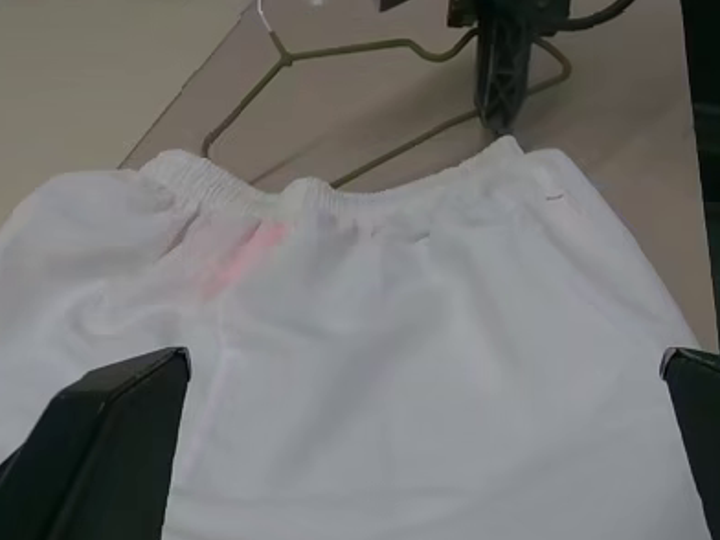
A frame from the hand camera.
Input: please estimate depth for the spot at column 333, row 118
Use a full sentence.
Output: In camera coordinates, the spot at column 333, row 118 has a depth of 52.1 centimetres.
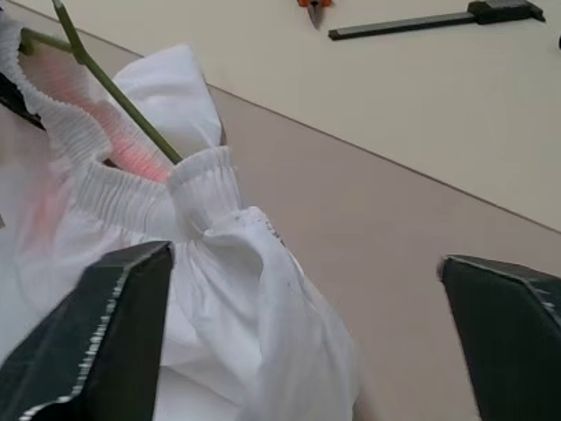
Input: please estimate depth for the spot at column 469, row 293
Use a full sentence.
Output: In camera coordinates, the spot at column 469, row 293 has a depth of 9.3 centimetres.
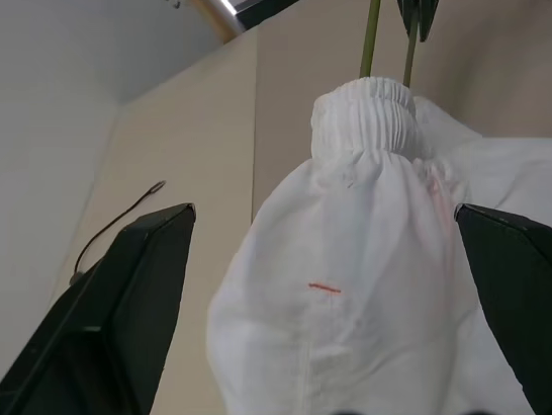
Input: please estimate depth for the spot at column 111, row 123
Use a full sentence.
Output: In camera coordinates, the spot at column 111, row 123 has a depth of 86.4 centimetres.
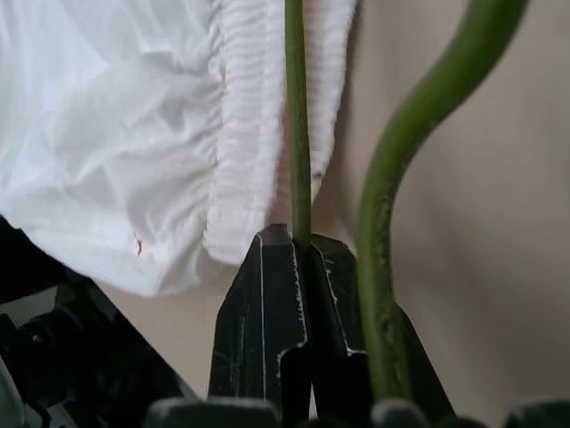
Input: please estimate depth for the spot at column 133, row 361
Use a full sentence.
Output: In camera coordinates, the spot at column 133, row 361 has a depth of 36.1 centimetres.
